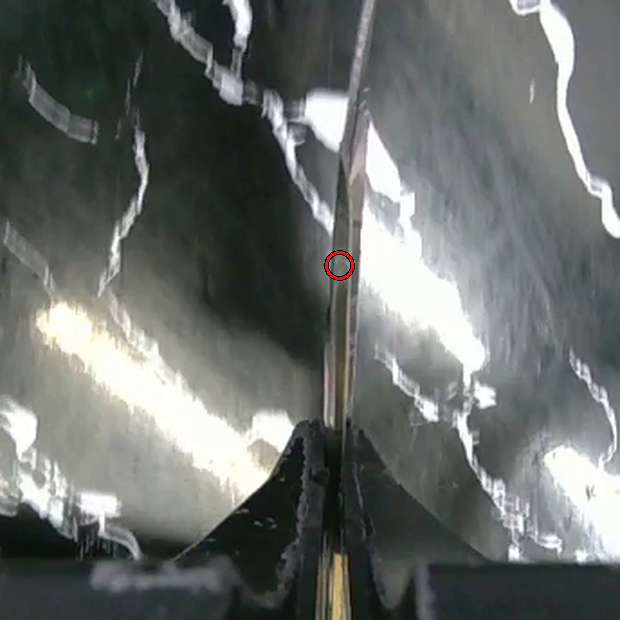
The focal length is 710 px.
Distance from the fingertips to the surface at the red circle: 3.6 cm.
